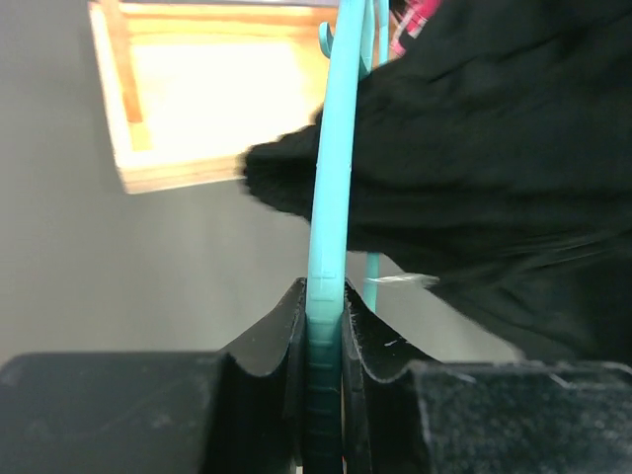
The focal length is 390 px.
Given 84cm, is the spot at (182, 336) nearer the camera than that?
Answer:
yes
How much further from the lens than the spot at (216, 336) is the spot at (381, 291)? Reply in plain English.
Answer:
6.5cm more distance.
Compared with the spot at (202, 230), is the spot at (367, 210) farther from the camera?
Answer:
no
